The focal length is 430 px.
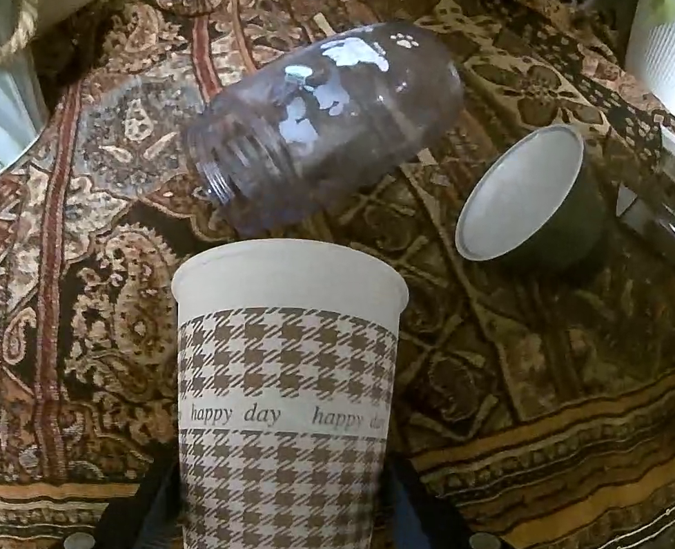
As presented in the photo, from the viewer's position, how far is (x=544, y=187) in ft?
0.506

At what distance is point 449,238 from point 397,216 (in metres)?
0.026

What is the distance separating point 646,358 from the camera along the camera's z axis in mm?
169

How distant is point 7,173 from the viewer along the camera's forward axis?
0.719 feet

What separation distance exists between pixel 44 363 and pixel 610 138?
38.2cm

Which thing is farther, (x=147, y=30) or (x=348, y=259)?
(x=147, y=30)

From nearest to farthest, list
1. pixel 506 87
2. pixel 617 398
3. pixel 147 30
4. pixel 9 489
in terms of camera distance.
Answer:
pixel 9 489
pixel 617 398
pixel 506 87
pixel 147 30

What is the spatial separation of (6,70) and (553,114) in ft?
1.173

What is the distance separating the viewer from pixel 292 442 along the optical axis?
0.289ft

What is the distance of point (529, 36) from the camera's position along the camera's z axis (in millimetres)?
341

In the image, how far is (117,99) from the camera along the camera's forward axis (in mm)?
254

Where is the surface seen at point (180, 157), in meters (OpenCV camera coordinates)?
(-0.084, -0.067, 0.217)

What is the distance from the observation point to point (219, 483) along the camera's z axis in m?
0.087

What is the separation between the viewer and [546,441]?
147 mm

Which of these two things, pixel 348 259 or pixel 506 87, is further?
pixel 506 87

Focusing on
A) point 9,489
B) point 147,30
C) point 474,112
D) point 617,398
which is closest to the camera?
point 9,489

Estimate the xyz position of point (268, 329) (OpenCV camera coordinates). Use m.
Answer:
(-0.016, 0.012, 0.094)

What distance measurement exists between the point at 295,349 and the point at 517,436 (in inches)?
4.24

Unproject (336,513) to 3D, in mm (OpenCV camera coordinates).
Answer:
(1, 55, 88)

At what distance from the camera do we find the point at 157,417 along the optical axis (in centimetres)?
14.3

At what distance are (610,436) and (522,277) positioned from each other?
3.23 inches

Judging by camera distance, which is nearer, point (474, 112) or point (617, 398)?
point (617, 398)

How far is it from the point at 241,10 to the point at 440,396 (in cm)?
35.5
